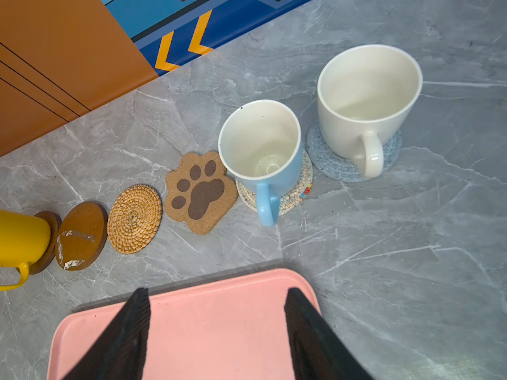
Which would be closer to the fingertips, the dark brown coaster at 83,230 or the plain white cup at 369,81?
=> The plain white cup is the closer one.
Along the gripper's forward direction, how far do the fingertips have left to the tray at 218,334 in millimeters? A rough figure will do.
=> About 100 mm, forward only.
